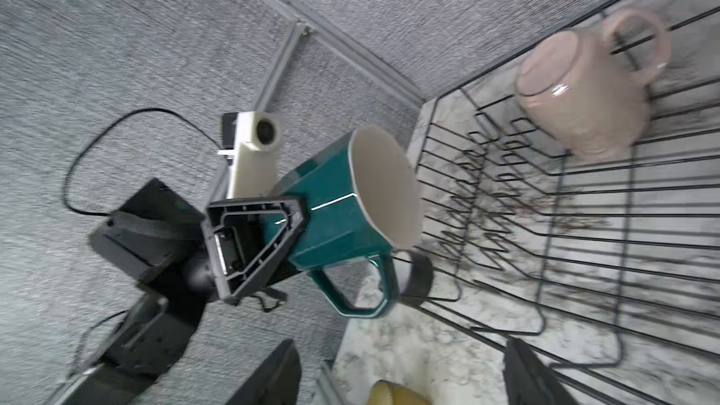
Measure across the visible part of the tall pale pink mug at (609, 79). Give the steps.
Real size ≈ 13.8 cm
Endpoints: (553, 34), (649, 112)
Size in the image = √((649 - 553)² + (112 - 34)²) = 124 px
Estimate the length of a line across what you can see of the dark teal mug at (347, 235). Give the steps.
Real size ≈ 10.6 cm
Endpoints: (297, 268), (420, 188)
Size in the image = √((420 - 297)² + (268 - 188)²) = 147 px
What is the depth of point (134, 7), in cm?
63.4
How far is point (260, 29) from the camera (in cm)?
75.2
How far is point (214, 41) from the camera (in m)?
0.703
